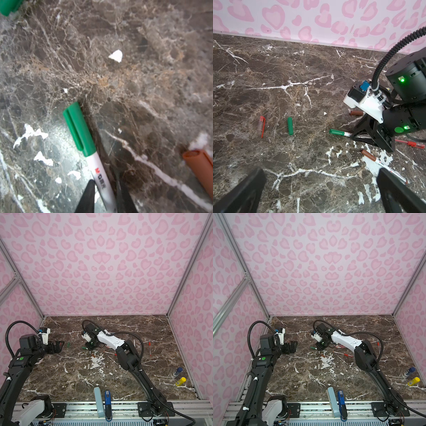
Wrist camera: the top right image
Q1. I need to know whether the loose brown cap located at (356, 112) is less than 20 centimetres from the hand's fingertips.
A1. no

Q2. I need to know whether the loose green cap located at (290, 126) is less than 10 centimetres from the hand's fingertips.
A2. no

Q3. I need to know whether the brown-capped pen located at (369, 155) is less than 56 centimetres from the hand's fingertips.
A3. yes

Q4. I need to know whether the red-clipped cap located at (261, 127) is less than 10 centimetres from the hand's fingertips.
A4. no

